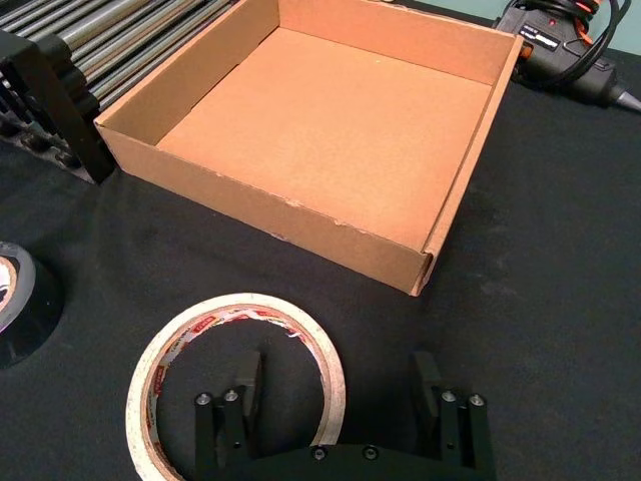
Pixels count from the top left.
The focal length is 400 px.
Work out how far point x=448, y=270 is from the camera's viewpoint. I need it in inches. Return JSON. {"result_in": 8.2}
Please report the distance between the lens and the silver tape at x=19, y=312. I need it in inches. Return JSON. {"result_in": 6.7}
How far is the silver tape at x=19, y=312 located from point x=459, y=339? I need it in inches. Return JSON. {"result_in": 7.8}
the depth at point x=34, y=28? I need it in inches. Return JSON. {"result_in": 12.5}
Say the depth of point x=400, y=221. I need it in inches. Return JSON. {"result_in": 8.9}
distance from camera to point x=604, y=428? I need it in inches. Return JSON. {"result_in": 6.5}
